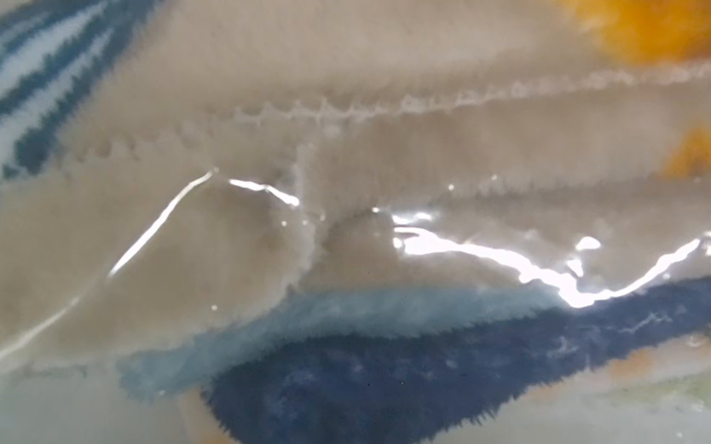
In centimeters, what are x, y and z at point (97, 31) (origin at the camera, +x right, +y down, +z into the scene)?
(-4.6, -3.1, 10.4)

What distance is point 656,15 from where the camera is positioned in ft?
0.30

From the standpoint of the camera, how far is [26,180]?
99 mm

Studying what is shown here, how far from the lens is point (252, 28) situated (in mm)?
96

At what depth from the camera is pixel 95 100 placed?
9.9 cm

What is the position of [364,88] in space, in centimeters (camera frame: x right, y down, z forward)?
(0.1, -1.9, 9.1)

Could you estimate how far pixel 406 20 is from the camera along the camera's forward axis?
0.305ft

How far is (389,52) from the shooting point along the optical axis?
92 millimetres

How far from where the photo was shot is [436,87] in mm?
90

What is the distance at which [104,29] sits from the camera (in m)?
0.10

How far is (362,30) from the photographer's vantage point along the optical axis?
0.306 ft
